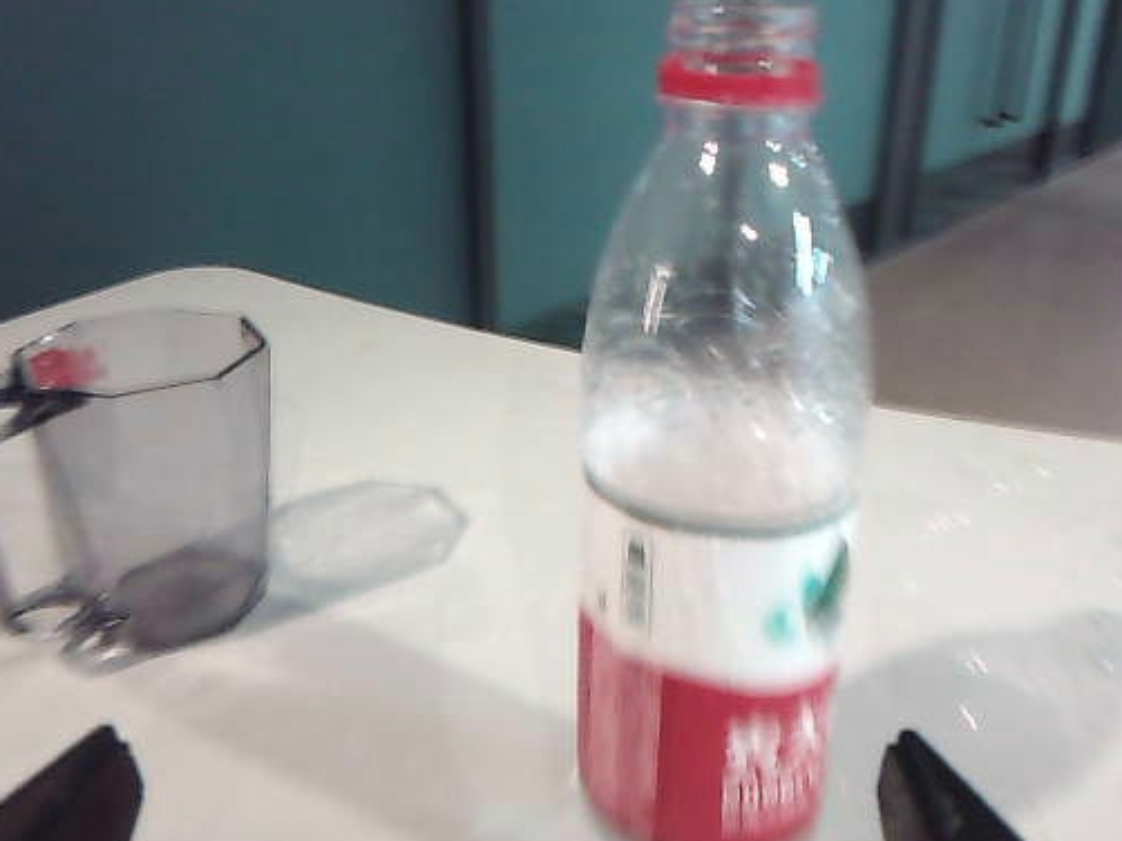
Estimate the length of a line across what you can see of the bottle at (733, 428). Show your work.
Real size ≈ 6.0 cm
Edge pixels: (583, 427), (861, 429)
Size in the image = sqrt((861 - 583)^2 + (429 - 427)^2) = 278 px
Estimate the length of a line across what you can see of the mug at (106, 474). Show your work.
Real size ≈ 11.7 cm
Edge pixels: (106, 316), (106, 647)
Size in the image = 647 - 316 = 331 px
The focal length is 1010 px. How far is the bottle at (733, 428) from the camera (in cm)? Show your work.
Depth = focal length * real size / size in the image = 1010 * 6.0 / 278 = 21.8 cm
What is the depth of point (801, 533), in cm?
20.8
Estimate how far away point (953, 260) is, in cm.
367.3
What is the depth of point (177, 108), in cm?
154.9
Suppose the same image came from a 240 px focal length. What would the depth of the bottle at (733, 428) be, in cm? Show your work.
Depth = focal length * real size / size in the image = 240 * 6.0 / 278 = 5.2 cm
